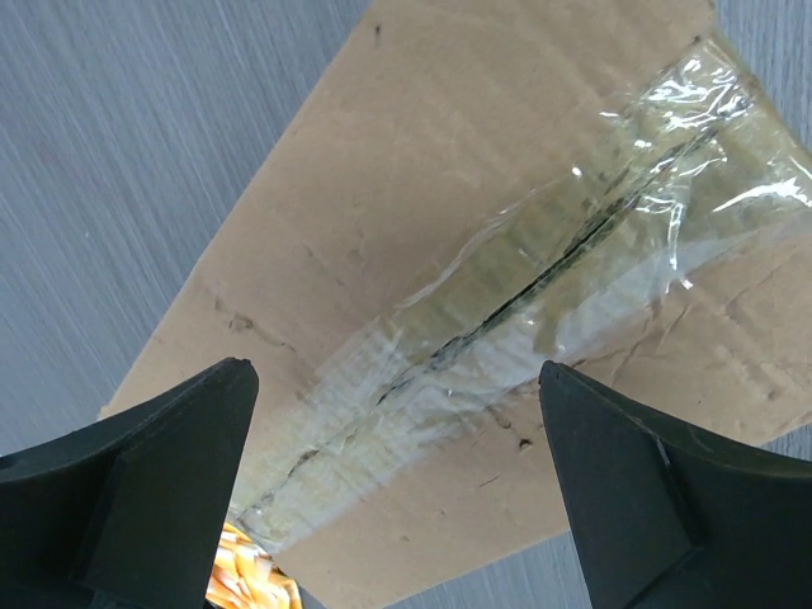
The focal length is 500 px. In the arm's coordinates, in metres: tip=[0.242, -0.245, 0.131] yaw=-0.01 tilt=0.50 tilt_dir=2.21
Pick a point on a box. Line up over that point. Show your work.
Box: at (511, 184)
Where the gripper would land: (411, 342)
Offset right in the image ≈ 0.026 m
Offset up in the image ≈ 0.054 m
Image right, in the arm's axes = (cos(yaw), sin(yaw)) = (cos(-0.01), sin(-0.01)) = (1.000, -0.010)
Image up, in the arm's axes = (-sin(yaw), cos(yaw)) = (0.010, 1.000)
Move = offset right × image right + offset up × image up = 0.026 × (1.000, -0.010) + 0.054 × (0.010, 1.000) = (0.027, 0.054) m
Goal = tip + move = (0.242, -0.245) + (0.027, 0.054) = (0.269, -0.191) m
Distance to move = √(0.027² + 0.054²) = 0.060 m
Lined up before the move (within 0.02 m)? 0.060 ≥ 0.02, so no
